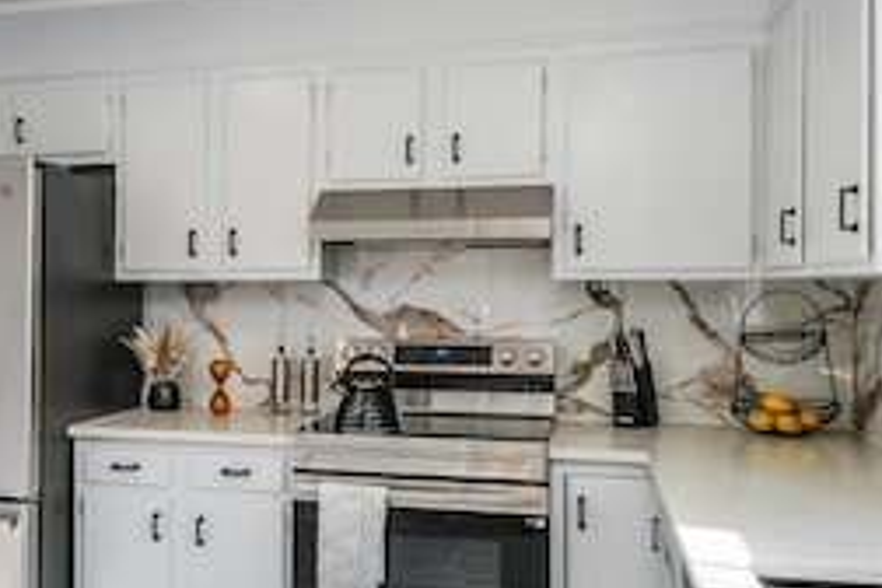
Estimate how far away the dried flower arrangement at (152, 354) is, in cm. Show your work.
Edges: (120, 340), (193, 340)
Physical span ≈ 27.8 cm
Span in pixels = 193 - 120 = 73 px
Focal length ≈ 1030 px
Distance = focal length · physical span / span in pixels = 1030 · 27.8 / 73 = 392.2 cm
